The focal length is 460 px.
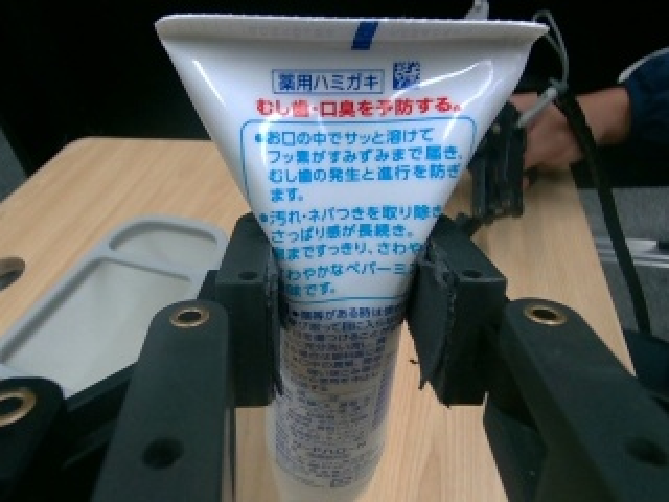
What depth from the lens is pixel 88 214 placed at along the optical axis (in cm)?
46.3

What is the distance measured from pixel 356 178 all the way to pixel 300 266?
0.021 metres

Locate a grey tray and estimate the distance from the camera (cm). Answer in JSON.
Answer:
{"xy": [90, 314], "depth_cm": 24.1}

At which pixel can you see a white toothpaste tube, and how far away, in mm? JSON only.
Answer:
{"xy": [352, 176], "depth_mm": 87}

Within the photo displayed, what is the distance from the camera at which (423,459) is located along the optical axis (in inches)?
10.36

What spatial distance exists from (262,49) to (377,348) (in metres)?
0.065

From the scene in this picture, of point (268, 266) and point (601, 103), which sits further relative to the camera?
point (601, 103)

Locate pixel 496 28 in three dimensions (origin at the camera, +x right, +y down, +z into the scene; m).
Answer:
(0.029, -0.040, 0.082)

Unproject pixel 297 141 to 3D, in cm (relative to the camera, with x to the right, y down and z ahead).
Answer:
(-0.7, -2.0, 8.4)

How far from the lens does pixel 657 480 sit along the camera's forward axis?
0.048 metres

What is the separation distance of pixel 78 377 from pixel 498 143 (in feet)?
1.054

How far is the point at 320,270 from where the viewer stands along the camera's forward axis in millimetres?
92

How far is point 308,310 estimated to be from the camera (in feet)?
0.311

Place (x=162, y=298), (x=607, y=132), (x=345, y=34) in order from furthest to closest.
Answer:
1. (x=607, y=132)
2. (x=162, y=298)
3. (x=345, y=34)

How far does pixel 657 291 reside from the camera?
129.2 centimetres

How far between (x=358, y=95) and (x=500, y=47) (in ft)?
0.090

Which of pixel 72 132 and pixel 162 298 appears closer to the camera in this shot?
pixel 162 298

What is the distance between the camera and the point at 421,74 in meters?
0.083

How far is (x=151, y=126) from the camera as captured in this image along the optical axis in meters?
1.151
